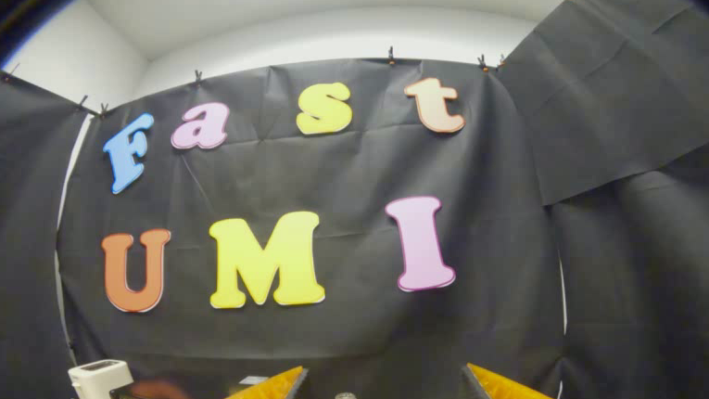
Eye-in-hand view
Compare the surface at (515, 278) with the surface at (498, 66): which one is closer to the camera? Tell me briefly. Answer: The surface at (515, 278) is nearer.
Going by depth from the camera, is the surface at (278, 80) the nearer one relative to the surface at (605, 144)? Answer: no
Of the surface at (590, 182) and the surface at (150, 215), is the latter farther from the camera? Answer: yes
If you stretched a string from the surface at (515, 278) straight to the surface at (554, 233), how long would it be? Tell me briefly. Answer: They're about 0.227 m apart.
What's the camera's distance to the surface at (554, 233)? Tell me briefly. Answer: Depth: 0.816 m.
